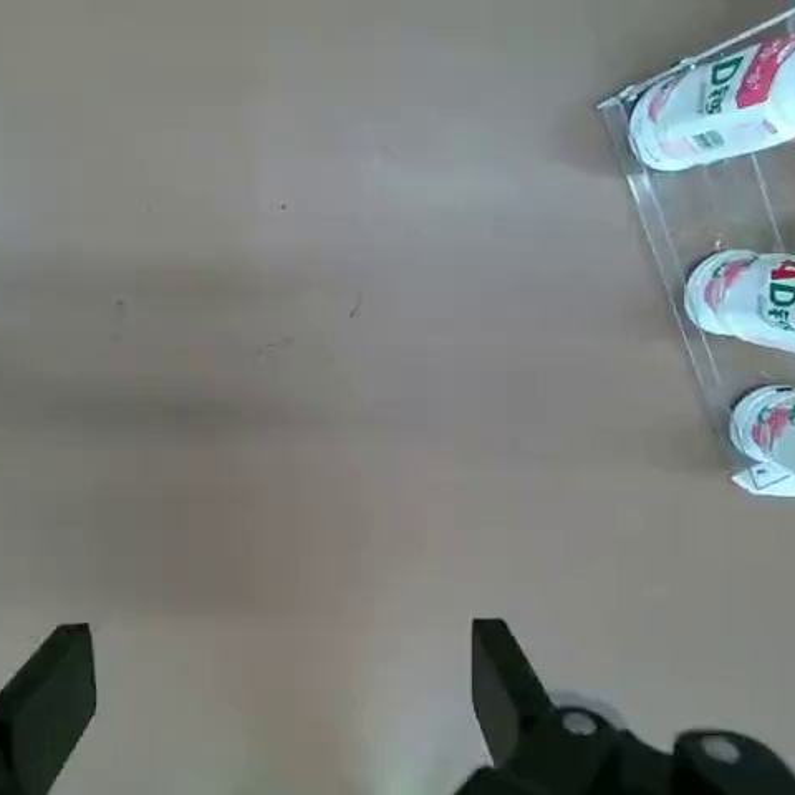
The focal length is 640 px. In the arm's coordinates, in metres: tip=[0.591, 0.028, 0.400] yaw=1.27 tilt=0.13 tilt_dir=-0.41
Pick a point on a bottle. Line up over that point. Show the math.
Bottle: at (775, 91)
Spot straight below the gripper: (320, 352)
Offset right in the image ≈ 0.244 m
Offset up in the image ≈ 0.166 m
Image right, in the arm's axes = (cos(yaw), sin(yaw)) = (cos(1.27), sin(1.27)) = (0.296, 0.955)
Image up, in the arm's axes = (-sin(yaw), cos(yaw)) = (-0.955, 0.296)
Move = offset right × image right + offset up × image up = 0.244 × (0.296, 0.955) + 0.166 × (-0.955, 0.296) = (-0.086, 0.282) m
New position = tip + move = (0.591, 0.028) + (-0.086, 0.282) = (0.505, 0.310) m
Distance to move = √((-0.086)² + 0.282²) = 0.295 m
Lined up to begin with (within 0.02 m)? 0.295 ≥ 0.02, so no
